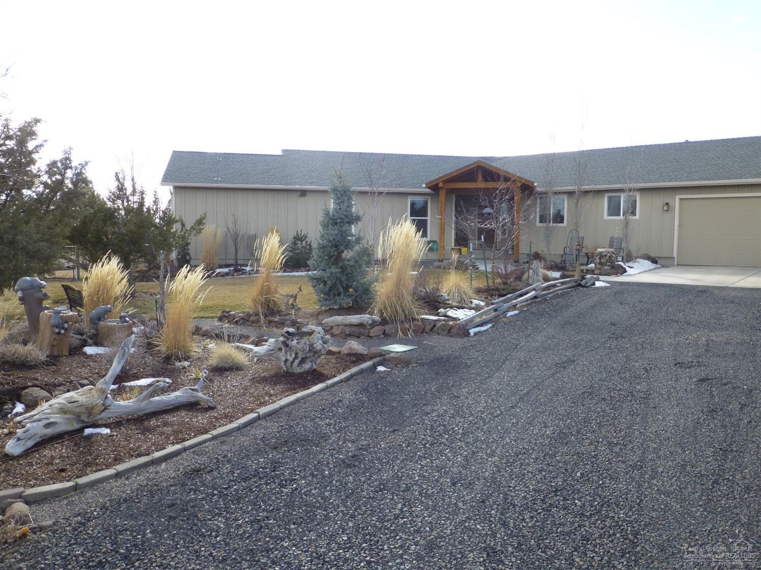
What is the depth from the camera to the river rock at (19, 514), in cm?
322.3
